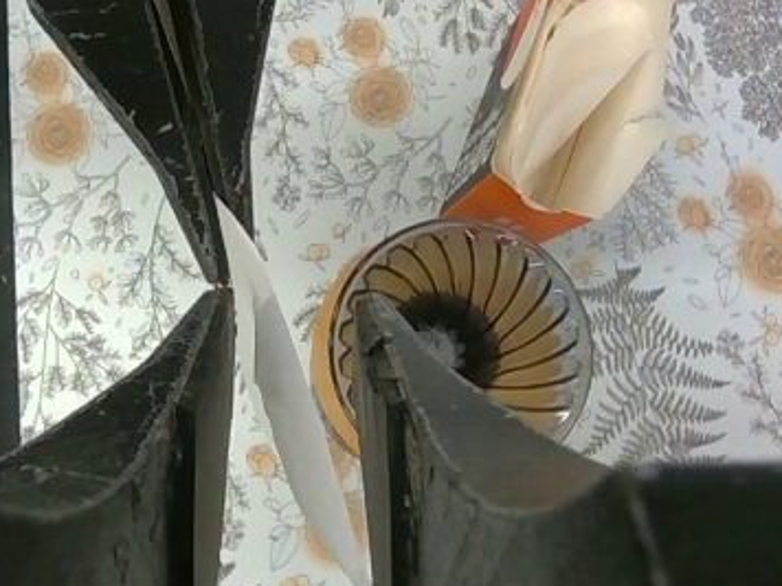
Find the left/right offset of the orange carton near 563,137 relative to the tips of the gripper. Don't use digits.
fourteen centimetres right
